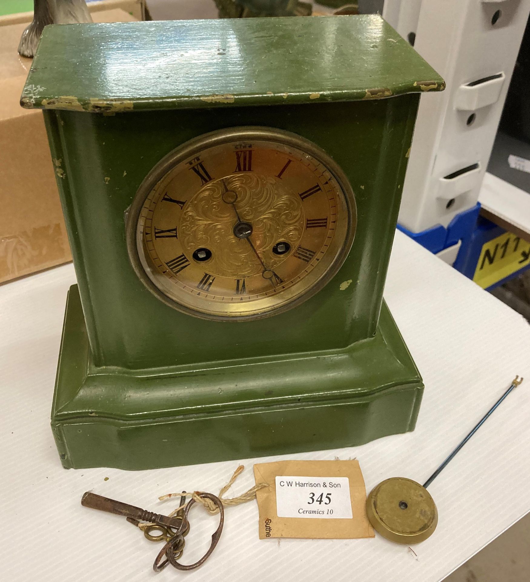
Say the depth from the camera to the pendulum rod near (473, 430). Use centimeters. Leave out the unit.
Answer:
47.2
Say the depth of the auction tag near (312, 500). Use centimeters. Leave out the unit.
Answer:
43.9
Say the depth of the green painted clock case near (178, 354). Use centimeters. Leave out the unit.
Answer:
44.2
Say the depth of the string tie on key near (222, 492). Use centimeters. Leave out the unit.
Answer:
44.3
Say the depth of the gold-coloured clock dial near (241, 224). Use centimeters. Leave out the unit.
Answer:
39.7
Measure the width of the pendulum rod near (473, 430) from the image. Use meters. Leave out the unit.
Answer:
0.002
